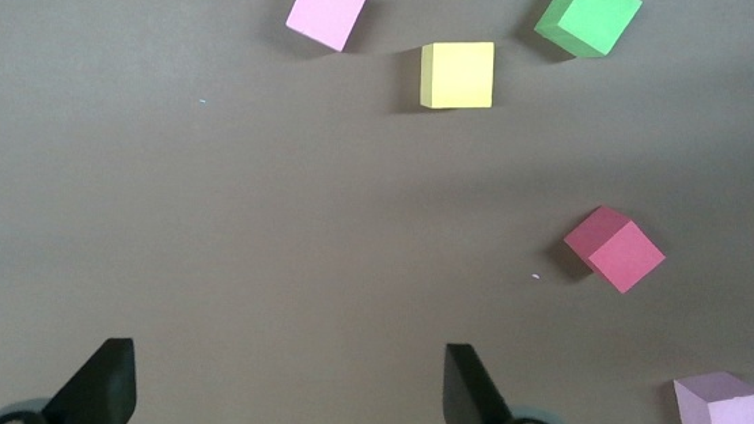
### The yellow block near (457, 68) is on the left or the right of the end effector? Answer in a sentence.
Measured against the claw, the yellow block near (457, 68) lies right.

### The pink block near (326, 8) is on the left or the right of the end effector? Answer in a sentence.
Measured against the claw, the pink block near (326, 8) lies right.

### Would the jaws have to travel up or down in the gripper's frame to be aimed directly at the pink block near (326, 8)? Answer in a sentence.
For pointing at the pink block near (326, 8), the required vertical shift in the gripper's own frame is up.

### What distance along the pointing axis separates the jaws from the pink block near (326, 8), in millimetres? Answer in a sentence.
Along the gripper's pointing direction, the pink block near (326, 8) lies ahead of the fingertips by 355 millimetres.

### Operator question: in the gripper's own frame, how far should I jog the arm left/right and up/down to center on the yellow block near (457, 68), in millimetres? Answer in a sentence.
In gripper coordinates, pointing the fingers straight at the yellow block near (457, 68) calls for a shift of 141 millimetres to the right and 130 millimetres up.

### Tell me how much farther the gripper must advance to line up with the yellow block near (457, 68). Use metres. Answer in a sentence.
The axial distance from the jaws to the yellow block near (457, 68) is 0.365 metres.

